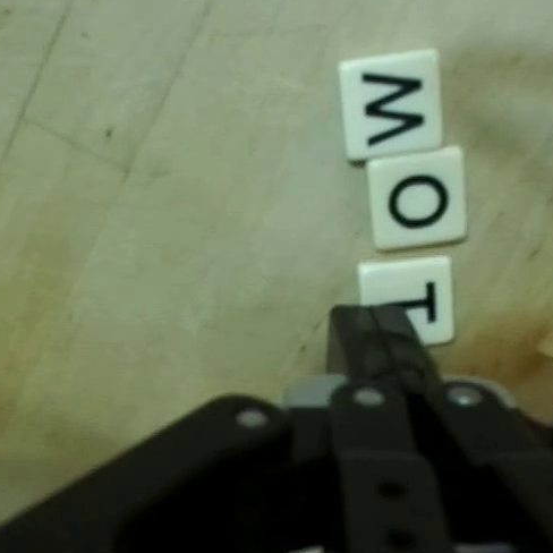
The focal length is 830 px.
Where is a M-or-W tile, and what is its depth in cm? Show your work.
Pixel: (392, 105)
Endpoints: (387, 54), (396, 155)
Apparent size = sqrt((396 - 387)**2 + (155 - 54)**2) = 101 px
True size ~ 1.9 cm
Distance from the camera = focal length * true size / apparent size = 830 * 1.9 / 101 = 15.6 cm
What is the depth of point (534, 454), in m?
0.10
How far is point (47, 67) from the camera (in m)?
0.16
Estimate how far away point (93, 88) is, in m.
0.16
